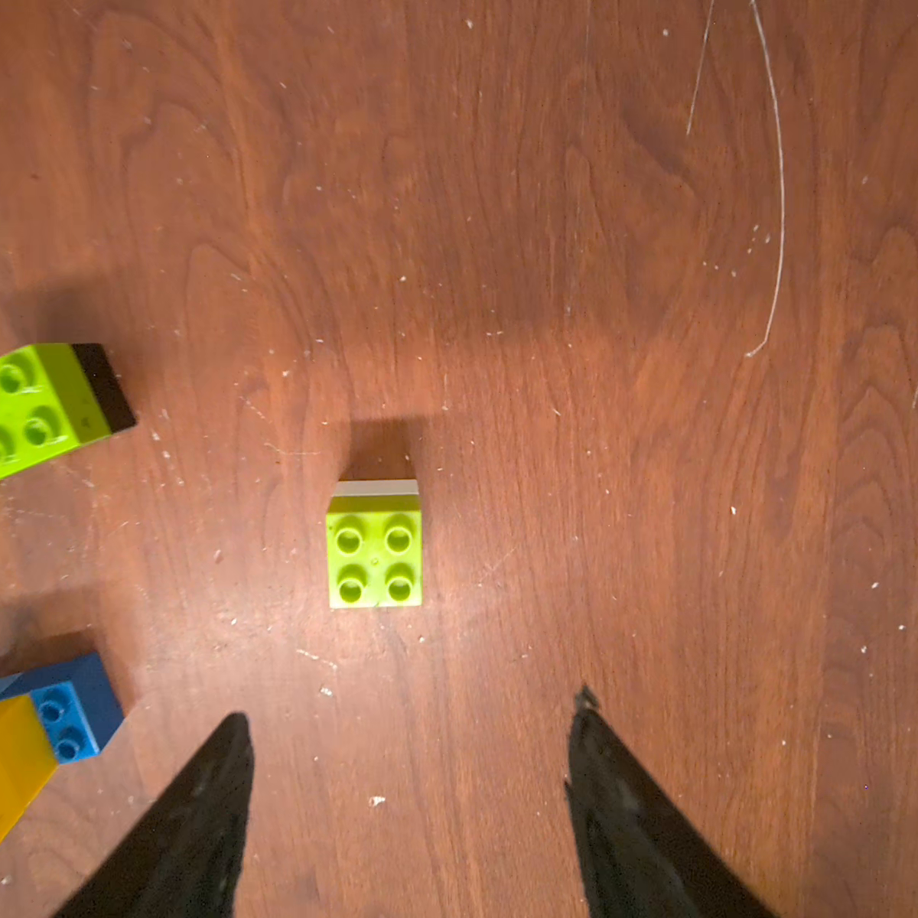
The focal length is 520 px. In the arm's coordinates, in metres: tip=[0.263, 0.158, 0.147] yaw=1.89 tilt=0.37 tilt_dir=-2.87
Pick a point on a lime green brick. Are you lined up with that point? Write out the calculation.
Lime green brick: pixel (24, 406)
Going straight down, the gripper lands at: (424, 585)
Error right in the picture ≈ -0.136 m
Error up in the picture ≈ 0.057 m
Picture right, in the arm's axes = (cos(yaw), sin(yaw)) = (cos(1.89), sin(1.89)) = (-0.314, 0.949)
Picture up, in the arm's axes = (-sin(yaw), cos(yaw)) = (-0.949, -0.314)
Move = error right · picture right + error up · picture up = -0.136 · (-0.314, 0.949) + 0.057 · (-0.949, -0.314) = (-0.011, -0.147) m
Target = tip + move = (0.263, 0.158) + (-0.011, -0.147) = (0.252, 0.011) m
Length of the move = √((-0.011)² + (-0.147)²) = 0.147 m
Lined up (within 0.02 m)? 0.147 ≥ 0.02, so no
